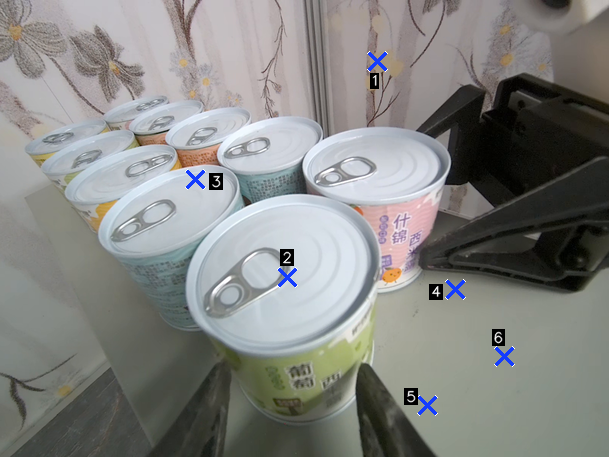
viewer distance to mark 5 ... 0.11 metres
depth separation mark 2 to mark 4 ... 0.05 metres
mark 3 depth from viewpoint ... 0.16 metres
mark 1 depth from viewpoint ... 0.66 metres
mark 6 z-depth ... 0.12 metres
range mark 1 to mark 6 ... 0.71 metres
